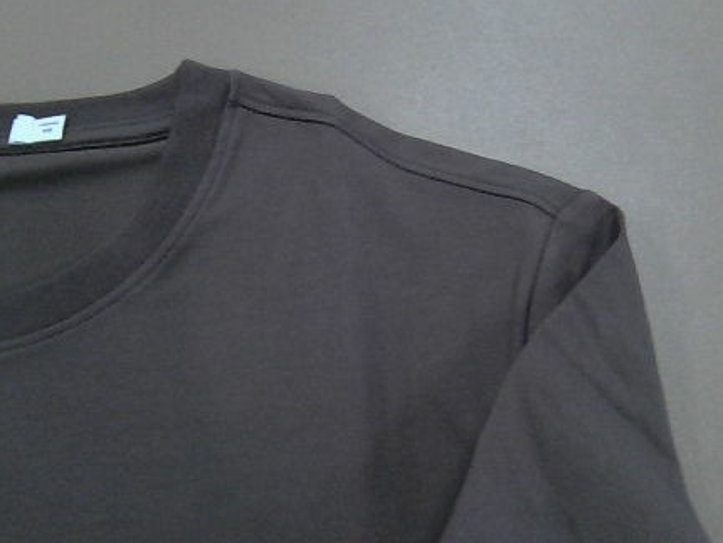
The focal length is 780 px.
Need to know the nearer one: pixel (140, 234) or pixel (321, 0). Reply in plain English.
The nearer one is pixel (140, 234).
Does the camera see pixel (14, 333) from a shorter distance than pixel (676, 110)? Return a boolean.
true
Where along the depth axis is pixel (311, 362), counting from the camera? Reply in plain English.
It's about 24.8 centimeters away.
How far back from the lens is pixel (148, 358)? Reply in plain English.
About 24.8 centimeters from the camera.
